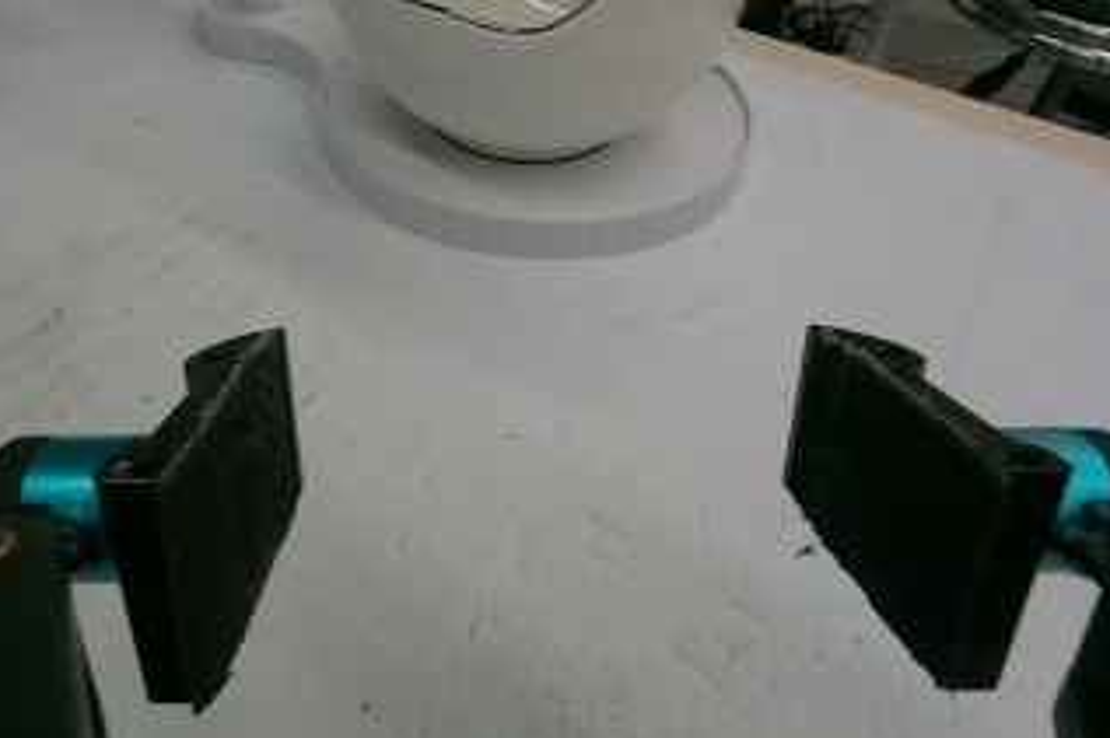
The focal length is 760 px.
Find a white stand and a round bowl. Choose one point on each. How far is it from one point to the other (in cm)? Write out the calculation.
White stand: pixel (611, 201), depth ≈ 25.4 cm
Round bowl: pixel (537, 78), depth ≈ 21.6 cm
Difference in the image plane ≈ 3.7 cm
Depth difference = 25.4 - 21.6 = 3.8 cm
Straight-line distance = sqrt(difference in the image plane^2 + depth difference^2) = sqrt(3.7^2 + 3.8^2) = 5.3 cm
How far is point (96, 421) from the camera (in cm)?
20.2
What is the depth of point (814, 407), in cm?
11.0
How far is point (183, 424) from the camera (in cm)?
8.4
